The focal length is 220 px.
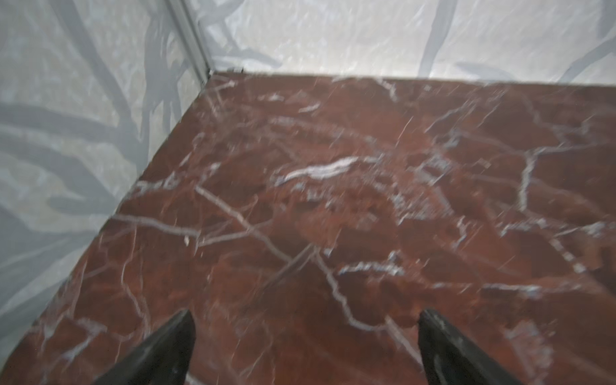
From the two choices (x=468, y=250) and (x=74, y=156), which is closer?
(x=468, y=250)

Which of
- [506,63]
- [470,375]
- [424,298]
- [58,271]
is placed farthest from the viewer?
[506,63]

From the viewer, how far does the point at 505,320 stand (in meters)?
0.17

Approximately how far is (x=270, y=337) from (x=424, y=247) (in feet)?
0.49

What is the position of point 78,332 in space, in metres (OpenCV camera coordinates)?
(-0.187, 0.107, 0.180)

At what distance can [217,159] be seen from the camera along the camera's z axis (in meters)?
0.28

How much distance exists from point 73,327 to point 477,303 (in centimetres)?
32.7

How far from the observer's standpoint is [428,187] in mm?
238

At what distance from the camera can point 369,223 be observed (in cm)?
21.9

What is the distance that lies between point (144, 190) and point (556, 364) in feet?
1.28

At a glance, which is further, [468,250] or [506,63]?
[506,63]

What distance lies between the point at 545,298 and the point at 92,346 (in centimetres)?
35.5

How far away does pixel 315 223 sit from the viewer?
22.2 centimetres

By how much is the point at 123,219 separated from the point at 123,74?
0.613ft

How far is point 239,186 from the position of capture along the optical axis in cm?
25.3

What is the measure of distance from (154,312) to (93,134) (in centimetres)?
21.8

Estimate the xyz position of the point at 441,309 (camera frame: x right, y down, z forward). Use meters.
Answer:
(0.103, 0.085, 0.176)

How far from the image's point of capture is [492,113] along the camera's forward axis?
29.6cm

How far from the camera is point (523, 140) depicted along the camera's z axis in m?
0.27

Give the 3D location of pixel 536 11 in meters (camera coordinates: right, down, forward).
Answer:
(0.301, -0.224, 0.300)

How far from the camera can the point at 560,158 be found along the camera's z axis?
0.817 ft

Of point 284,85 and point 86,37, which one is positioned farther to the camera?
point 284,85

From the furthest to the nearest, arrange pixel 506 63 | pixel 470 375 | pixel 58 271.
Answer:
1. pixel 506 63
2. pixel 58 271
3. pixel 470 375
